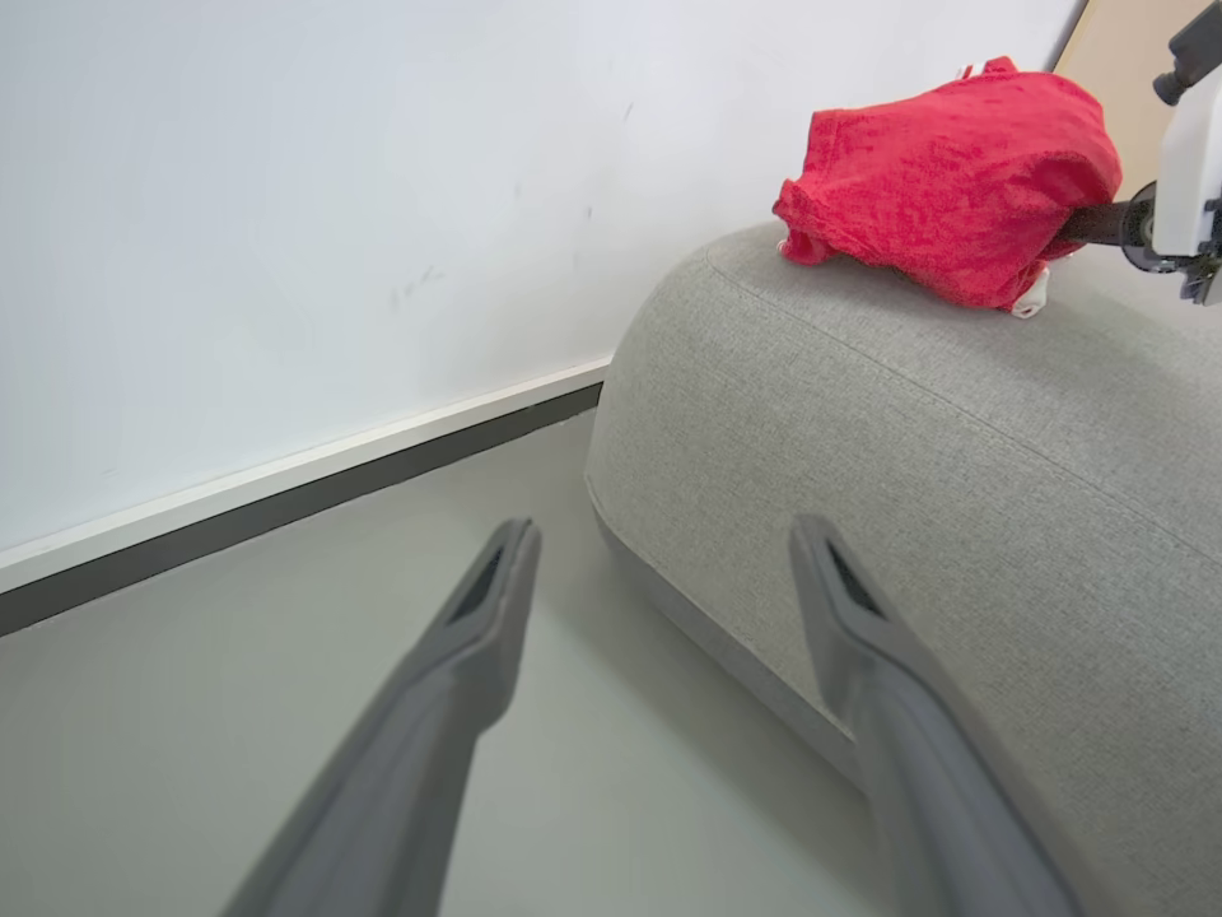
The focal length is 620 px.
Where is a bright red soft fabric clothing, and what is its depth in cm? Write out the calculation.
Position in the image: (947, 192)
Edge pixels: (808, 136), (1118, 215)
Size in pixels = sqrt((1118 - 808)**2 + (215 - 136)**2) = 320 px
Real size ~ 17.5 cm
Depth = focal length * real size / size in pixels = 620 * 17.5 / 320 = 33.9 cm
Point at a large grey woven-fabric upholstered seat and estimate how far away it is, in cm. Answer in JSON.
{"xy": [1045, 508], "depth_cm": 30.4}
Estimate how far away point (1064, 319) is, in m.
0.378
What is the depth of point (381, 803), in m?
0.061
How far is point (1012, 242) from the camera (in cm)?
33.8
